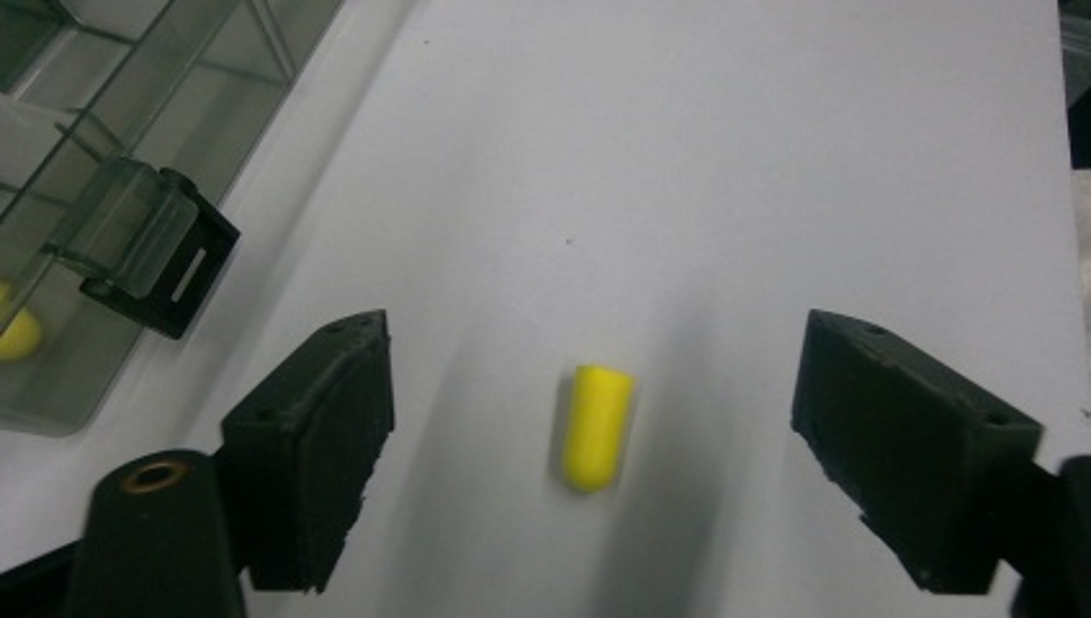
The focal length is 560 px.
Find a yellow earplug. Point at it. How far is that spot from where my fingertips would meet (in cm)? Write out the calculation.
Where the fingertips would meet: pixel (593, 346), depth ≈ 11.4 cm
Yellow earplug: pixel (595, 418), depth ≈ 11.4 cm
Ahead = object depth - fingertip depth = 11.4 - 11.4 = 0.0 cm
Right of the fingertips ≈ 0.1 cm
Down from the fingertips ≈ 1.5 cm
Total distance = sqrt(ahead^2 + right^2 + down^2) = sqrt(0.0^2 + 0.1^2 + 1.5^2) = 1.5 cm
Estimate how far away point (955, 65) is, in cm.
17.0
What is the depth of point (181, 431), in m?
0.12
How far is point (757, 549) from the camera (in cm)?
11.9
